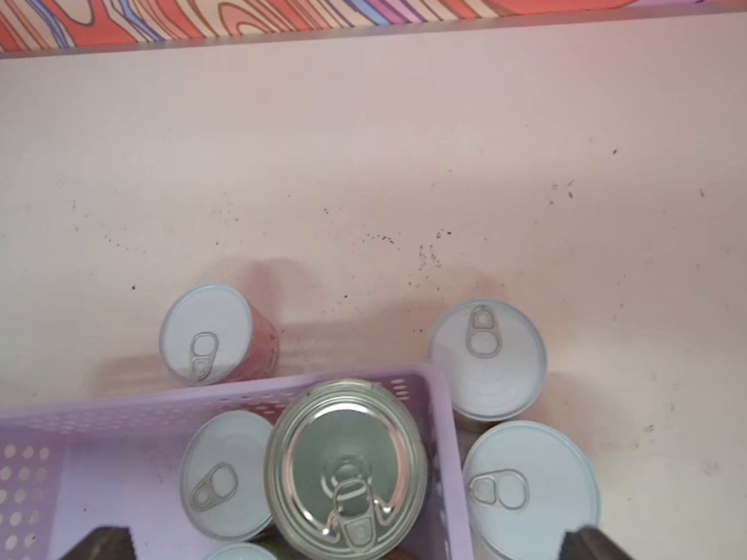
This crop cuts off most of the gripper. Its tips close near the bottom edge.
Current distance from fingertips to the small can located at (346, 462)? Answer in cm.

14.7 centimeters

